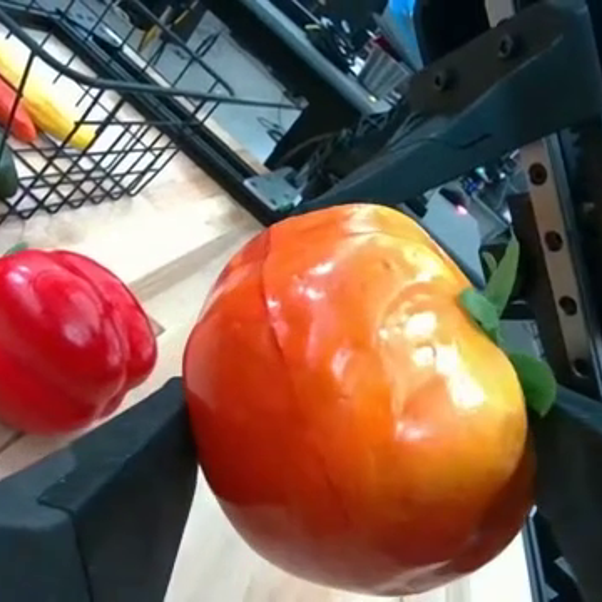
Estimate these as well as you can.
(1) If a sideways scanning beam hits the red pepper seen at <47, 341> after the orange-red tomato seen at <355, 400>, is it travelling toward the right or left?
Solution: left
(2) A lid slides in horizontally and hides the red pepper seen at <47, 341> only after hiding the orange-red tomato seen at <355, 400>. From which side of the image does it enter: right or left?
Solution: right
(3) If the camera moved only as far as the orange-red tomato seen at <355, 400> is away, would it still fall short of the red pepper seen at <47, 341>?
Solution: yes
